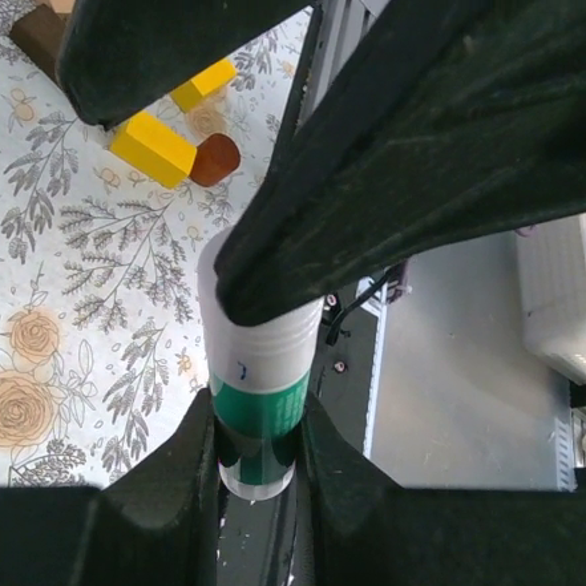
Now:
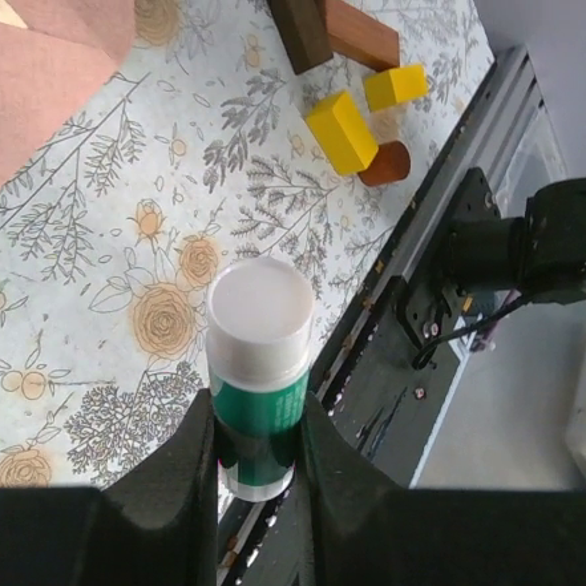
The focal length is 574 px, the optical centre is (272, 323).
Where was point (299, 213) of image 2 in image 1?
[136, 243]
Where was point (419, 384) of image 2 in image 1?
[336, 358]
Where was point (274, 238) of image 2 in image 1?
[115, 279]
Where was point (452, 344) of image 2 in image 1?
[364, 305]
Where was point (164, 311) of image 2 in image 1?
[11, 400]
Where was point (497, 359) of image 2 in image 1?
[421, 298]
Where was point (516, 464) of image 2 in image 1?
[480, 391]
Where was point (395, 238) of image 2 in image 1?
[260, 225]
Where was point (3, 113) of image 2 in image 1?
out of view
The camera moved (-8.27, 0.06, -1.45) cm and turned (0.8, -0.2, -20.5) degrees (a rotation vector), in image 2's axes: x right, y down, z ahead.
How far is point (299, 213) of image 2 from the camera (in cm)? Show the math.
Same point in image 1: (136, 243)
Lens distortion: small
With the camera's turn undone = (136, 243) rotated by (-0.8, 0.2, 20.5) degrees = (173, 209)
Shift in x = 173 − 299 = -126 px
Pixels from centre = 173 − 272 = -99 px
Depth = (focal length × move right − pixels from centre × move ahead) ÷ shift = (574 × (-8.27) − (-99) × (-1.45)) ÷ (-126) = (-4746.98 − 143.55) ÷ (-126) = -4890.53 ÷ (-126) = 38.8 cm
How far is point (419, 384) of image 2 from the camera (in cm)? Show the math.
Same point in image 1: (336, 358)
Lens distortion: small
With the camera's turn undone = (336, 358) rotated by (-0.8, 0.2, 20.5) degrees = (320, 386)
Shift in x = 320 − 419 = -99 px
Pixels from centre = 320 − 272 = 48 px
Depth = (focal length × move right − pixels from centre × move ahead) ÷ shift = (574 × (-8.27) − 48 × (-1.45)) ÷ (-99) = (-4746.98 − (-69.6)) ÷ (-99) = -4677.38 ÷ (-99) = 47.2 cm
